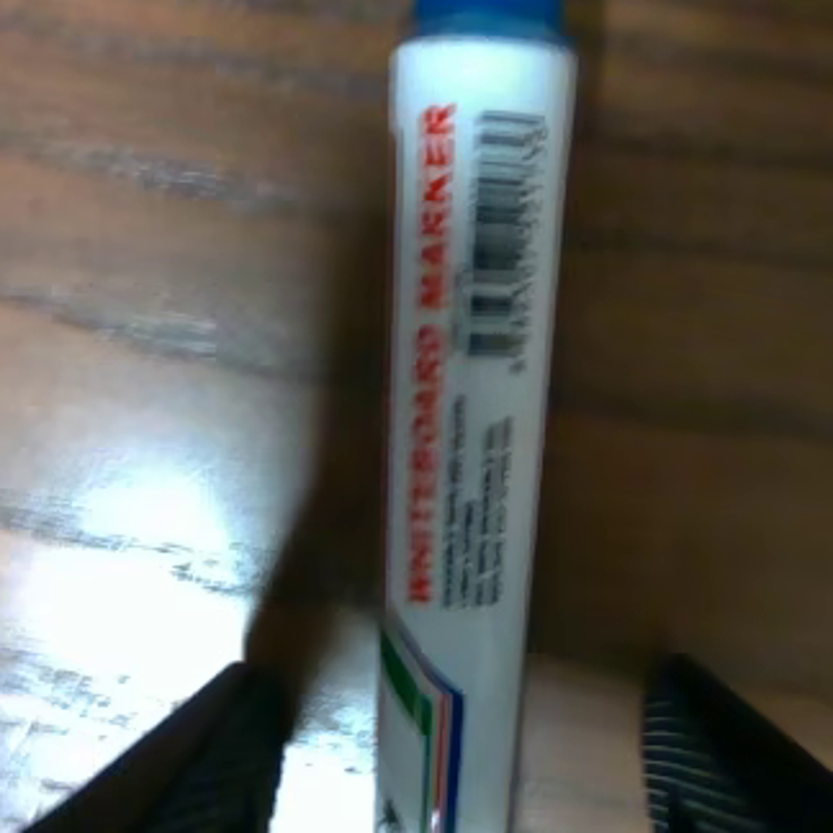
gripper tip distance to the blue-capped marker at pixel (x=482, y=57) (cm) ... 6.9
